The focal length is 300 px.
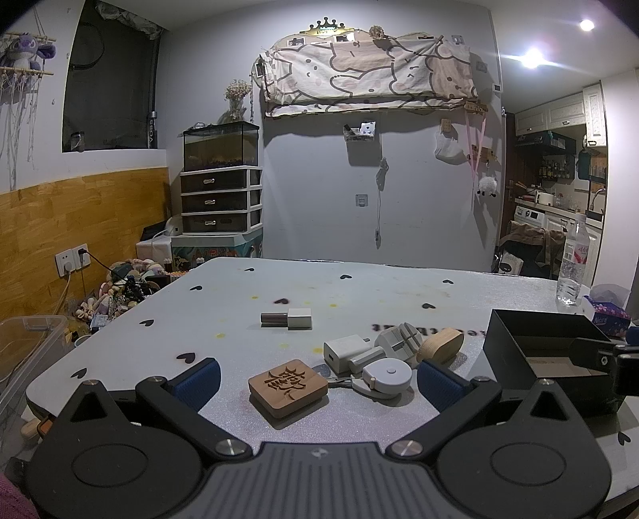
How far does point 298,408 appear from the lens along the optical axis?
11.92 inches

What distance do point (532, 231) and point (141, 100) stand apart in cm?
202.5

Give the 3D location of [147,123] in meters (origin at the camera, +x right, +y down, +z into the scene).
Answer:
(-0.904, -0.891, 1.206)

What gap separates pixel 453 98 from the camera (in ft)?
3.190

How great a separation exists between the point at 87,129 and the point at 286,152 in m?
0.925

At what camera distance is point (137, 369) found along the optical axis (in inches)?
13.86

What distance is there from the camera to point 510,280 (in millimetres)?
687

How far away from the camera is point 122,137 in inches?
41.30

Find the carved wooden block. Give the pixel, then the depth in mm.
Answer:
(288, 386), 317 mm

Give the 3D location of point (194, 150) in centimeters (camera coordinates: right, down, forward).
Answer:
(-53.8, -61.1, 111.3)

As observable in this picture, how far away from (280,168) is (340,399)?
3.904 ft

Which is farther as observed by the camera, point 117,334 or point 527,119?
point 527,119

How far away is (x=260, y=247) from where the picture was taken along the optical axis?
140.7 cm

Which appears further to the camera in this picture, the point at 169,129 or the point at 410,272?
the point at 169,129

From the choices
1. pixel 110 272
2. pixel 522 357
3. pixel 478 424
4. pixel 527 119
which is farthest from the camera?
pixel 527 119

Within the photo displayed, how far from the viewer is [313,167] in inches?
49.35

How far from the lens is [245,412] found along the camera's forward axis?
0.300 m

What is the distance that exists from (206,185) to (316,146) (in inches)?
19.93
